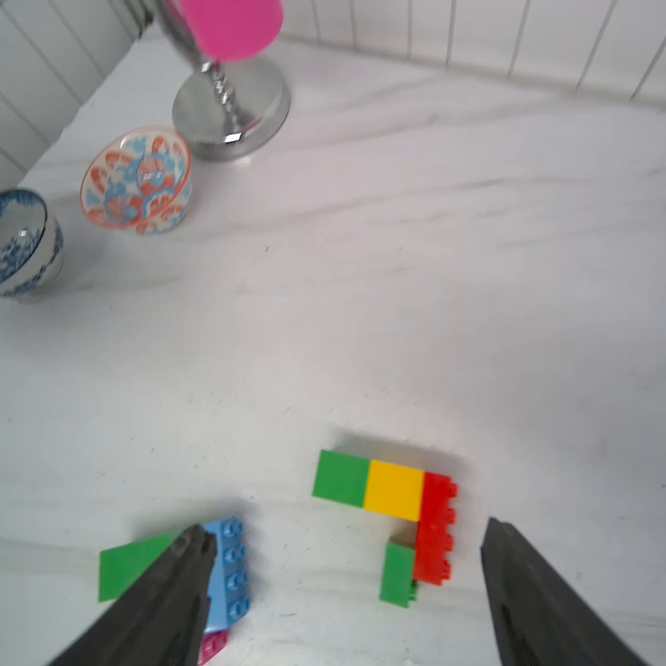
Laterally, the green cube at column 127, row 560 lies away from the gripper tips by 16.3 cm left.
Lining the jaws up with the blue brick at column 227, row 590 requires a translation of 8.6 cm left and 17.7 cm down.
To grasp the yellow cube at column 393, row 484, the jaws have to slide right.
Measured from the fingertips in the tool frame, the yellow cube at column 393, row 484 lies 3.0 cm right, 12.0 cm down and 13.0 cm forward.
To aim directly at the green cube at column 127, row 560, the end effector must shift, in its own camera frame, down.
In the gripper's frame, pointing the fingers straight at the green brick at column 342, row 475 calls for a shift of 0.7 cm left and 12.0 cm down.
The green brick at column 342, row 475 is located 18.3 cm from the end effector's fingertips.
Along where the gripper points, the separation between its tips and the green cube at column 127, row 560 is 11.0 cm.
